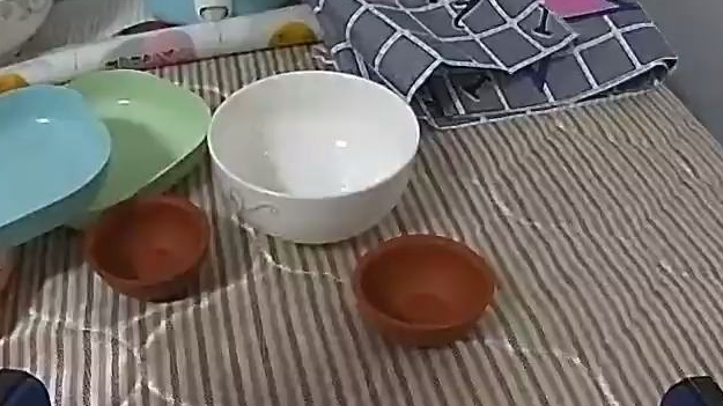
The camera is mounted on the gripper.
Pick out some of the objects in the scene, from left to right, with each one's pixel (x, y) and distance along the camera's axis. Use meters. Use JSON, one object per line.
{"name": "brown clay bowl", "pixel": [149, 248], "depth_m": 0.403}
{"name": "green plate", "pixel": [156, 126], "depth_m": 0.500}
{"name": "white bowl", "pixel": [309, 156], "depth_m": 0.454}
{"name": "brown clay bowl", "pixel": [415, 290], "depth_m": 0.378}

